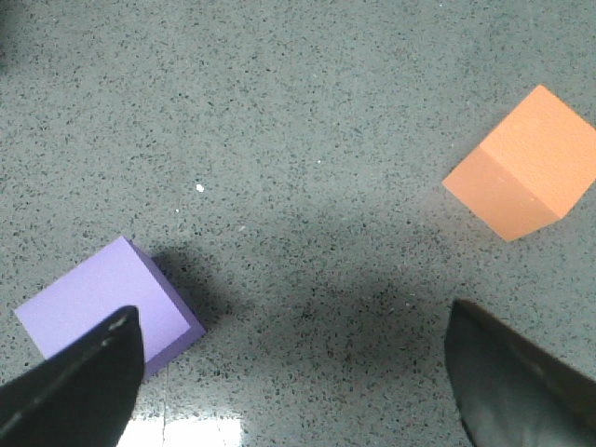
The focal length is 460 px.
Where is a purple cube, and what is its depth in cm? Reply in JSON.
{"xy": [118, 277], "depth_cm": 23.0}
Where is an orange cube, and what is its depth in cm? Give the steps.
Pixel: (531, 169)
Edge pixels: (493, 130), (570, 208)
Size in the image = √((570 - 493)² + (208 - 130)²) = 110 px
Real size ≈ 6.0 cm
Depth = focal length × real size / size in the image = 460 × 6.0 / 110 = 25.1 cm
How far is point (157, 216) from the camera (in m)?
0.301
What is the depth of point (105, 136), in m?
0.314
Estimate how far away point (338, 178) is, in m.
0.317
